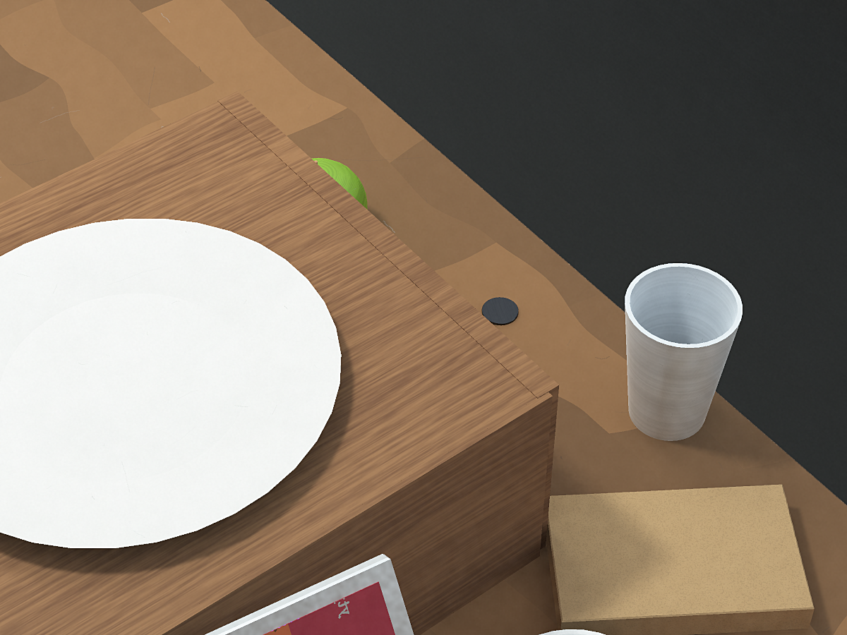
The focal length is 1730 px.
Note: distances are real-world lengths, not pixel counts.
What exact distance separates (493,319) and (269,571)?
364 mm

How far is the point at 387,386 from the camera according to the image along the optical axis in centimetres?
94.5

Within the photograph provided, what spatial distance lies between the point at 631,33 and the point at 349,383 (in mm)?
642

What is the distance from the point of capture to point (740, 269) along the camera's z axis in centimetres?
150.7

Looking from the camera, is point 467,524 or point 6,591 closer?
point 6,591

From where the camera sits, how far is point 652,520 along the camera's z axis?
3.414 ft

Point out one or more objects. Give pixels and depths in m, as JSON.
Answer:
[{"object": "coin", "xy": [500, 310], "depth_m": 1.187}, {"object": "plate", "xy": [153, 380], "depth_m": 0.943}]

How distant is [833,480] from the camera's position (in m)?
1.536

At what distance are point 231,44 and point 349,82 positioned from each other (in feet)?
0.355

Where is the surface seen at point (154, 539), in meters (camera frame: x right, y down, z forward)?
(-0.133, 0.110, 0.857)

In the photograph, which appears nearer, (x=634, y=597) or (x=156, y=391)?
(x=156, y=391)

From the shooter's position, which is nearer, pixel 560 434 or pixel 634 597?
pixel 634 597

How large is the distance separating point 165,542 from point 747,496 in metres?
0.374

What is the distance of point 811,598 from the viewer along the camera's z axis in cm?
100.2

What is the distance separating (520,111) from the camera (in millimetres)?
1690

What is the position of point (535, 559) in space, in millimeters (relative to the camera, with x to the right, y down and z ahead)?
(68, 147, 1048)

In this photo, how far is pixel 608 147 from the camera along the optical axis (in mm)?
1591

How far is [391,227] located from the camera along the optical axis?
124.7 cm
